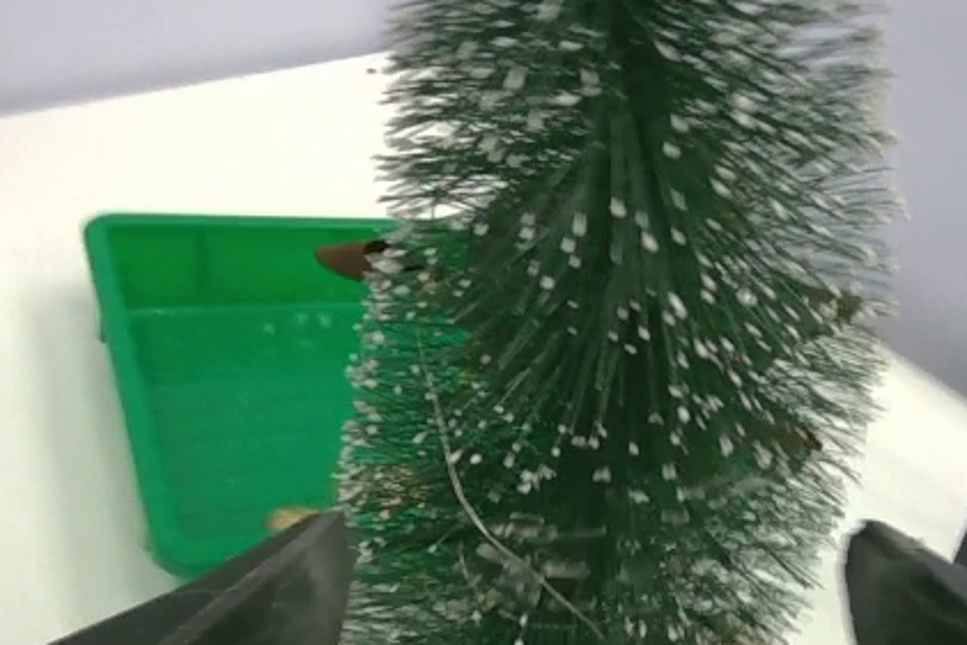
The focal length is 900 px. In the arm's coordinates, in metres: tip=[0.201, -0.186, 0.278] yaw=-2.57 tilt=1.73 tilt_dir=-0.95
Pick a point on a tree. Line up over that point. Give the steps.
Tree: at (616, 368)
Where the gripper would land: (547, 636)
Error right in the image ≈ -0.003 m
Error up in the image ≈ 0.018 m
Image right, in the arm's axes = (cos(yaw), sin(yaw)) = (cos(-2.57), sin(-2.57)) = (-0.841, -0.541)
Image up, in the arm's axes = (-sin(yaw), cos(yaw)) = (0.541, -0.841)
Move = error right * image right + error up * image up = -0.003 * (-0.841, -0.541) + 0.018 * (0.541, -0.841) = (0.012, -0.014) m
Goal = tip + move = (0.201, -0.186) + (0.012, -0.014) = (0.213, -0.200) m
Length of the move = sqrt(0.012^2 + (-0.014)^2) = 0.018 m
Lined up already (within 0.02 m)? 0.018 < 0.02, so yes
